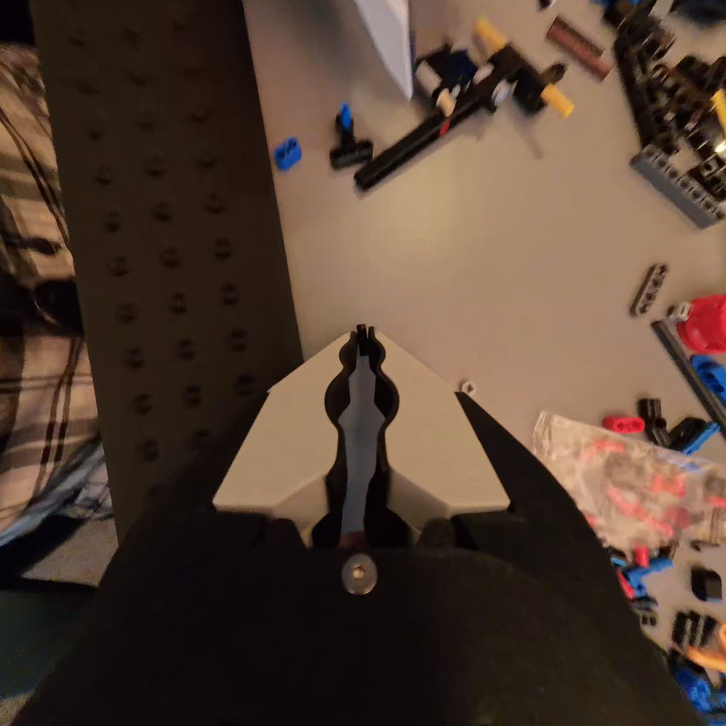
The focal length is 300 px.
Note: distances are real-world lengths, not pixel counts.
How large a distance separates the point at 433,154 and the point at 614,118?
100 mm

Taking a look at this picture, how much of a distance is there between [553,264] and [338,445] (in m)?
0.158

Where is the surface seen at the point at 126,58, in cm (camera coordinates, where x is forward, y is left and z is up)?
(14.2, 11.0, 14.2)

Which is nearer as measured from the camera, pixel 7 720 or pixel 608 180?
pixel 608 180

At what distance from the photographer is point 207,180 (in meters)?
0.143

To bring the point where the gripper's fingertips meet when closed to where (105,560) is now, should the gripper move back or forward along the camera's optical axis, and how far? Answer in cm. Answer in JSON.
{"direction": "forward", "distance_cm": 11.6}

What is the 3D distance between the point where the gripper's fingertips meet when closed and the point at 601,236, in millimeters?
140

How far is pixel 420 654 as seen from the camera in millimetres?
41

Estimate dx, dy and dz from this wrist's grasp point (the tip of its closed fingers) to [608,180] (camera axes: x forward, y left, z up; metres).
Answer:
(0.012, -0.132, 0.084)

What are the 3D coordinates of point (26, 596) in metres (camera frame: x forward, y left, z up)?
(0.235, 0.259, -0.180)

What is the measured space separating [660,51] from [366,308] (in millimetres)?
206

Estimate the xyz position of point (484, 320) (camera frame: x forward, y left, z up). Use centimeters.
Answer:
(16.4, -6.5, 2.3)

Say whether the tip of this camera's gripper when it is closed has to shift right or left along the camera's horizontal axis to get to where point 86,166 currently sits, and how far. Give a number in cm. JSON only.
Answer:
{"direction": "left", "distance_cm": 12.9}

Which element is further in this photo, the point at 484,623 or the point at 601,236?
the point at 601,236

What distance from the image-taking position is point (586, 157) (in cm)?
16.5

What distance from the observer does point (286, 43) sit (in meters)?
0.164

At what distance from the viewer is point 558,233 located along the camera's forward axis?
164 millimetres

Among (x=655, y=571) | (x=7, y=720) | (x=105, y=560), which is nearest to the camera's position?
(x=655, y=571)

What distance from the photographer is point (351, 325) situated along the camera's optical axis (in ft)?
0.535

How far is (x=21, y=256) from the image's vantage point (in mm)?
152

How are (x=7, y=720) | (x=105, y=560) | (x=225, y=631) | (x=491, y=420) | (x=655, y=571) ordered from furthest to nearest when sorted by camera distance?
(x=7, y=720) → (x=105, y=560) → (x=655, y=571) → (x=491, y=420) → (x=225, y=631)

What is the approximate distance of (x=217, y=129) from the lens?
0.471 ft

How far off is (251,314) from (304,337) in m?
0.031

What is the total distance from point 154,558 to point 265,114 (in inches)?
7.92

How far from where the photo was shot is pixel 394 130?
164mm

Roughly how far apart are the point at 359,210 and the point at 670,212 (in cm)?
16.8
